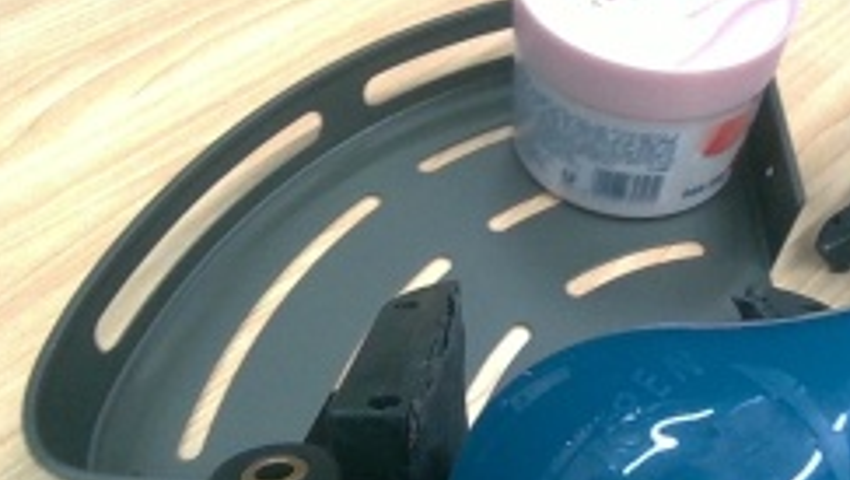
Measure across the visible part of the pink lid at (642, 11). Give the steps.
Physical span ≈ 8.9 cm
Edge pixels: (515, 2), (787, 23)
Span in the image = √((787 − 515)² + (23 − 2)²) = 273 px
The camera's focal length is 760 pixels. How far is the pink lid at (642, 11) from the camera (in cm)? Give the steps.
Distance = focal length × physical span / span in the image = 760 × 8.9 / 273 = 24.8 cm
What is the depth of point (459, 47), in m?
0.326
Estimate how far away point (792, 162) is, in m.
0.259
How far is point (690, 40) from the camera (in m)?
0.240
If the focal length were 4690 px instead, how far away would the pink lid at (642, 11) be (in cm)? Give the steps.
Distance = focal length × physical span / span in the image = 4690 × 8.9 / 273 = 152.9 cm
